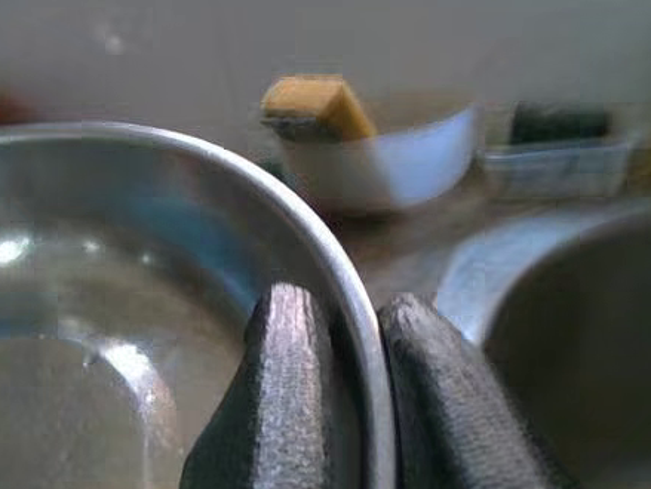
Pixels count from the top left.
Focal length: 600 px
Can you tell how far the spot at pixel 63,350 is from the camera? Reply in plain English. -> It's roughly 6.1 in from the lens.
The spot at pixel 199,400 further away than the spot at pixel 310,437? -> Yes
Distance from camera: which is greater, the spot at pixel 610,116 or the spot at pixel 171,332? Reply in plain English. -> The spot at pixel 610,116.
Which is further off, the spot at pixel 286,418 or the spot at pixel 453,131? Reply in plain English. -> My answer is the spot at pixel 453,131.
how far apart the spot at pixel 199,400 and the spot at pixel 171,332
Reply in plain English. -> About 0.9 in.
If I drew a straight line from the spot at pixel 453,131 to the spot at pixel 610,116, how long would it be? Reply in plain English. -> Looks like 4.7 in.
